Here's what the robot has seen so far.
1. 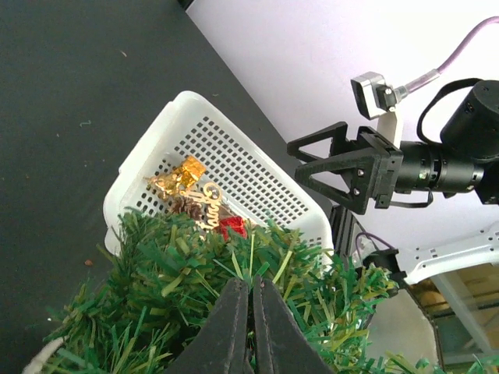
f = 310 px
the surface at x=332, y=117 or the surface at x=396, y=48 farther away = The surface at x=332, y=117.
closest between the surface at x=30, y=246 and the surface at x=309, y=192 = The surface at x=30, y=246.
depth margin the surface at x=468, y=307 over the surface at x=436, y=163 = 2193 millimetres.
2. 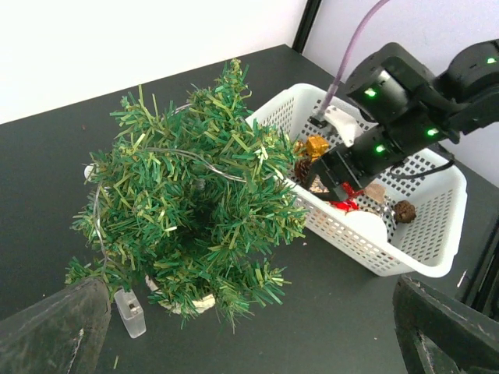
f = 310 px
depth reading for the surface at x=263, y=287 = 266 millimetres.
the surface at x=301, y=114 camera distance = 618 millimetres.
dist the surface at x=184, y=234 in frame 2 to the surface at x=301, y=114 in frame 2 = 443 millimetres.
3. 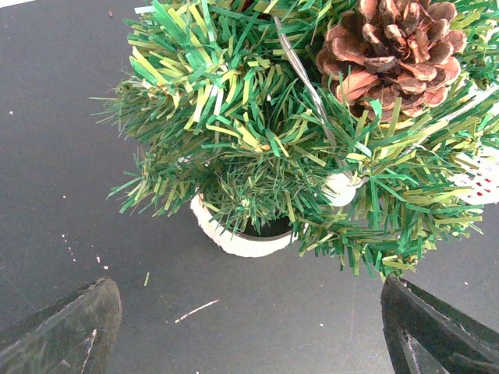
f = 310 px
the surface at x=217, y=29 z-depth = 100 millimetres.
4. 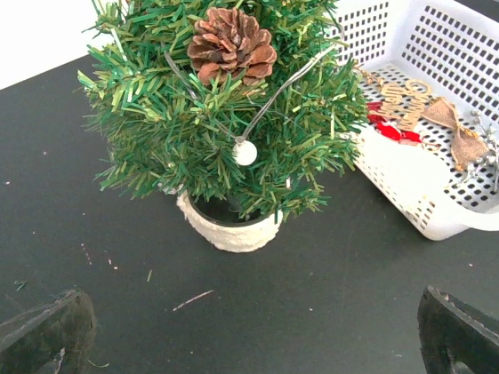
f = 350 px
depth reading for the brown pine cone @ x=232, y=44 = 166 millimetres.
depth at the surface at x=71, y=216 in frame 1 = 344 millimetres.
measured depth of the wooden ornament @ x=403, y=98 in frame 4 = 494 millimetres.
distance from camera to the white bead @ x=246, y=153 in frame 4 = 211 millimetres.
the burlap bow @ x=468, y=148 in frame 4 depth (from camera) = 416 millimetres.
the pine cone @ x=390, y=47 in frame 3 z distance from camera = 88 millimetres.
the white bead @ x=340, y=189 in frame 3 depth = 133 millimetres.
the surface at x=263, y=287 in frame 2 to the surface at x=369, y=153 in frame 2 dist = 226 millimetres.
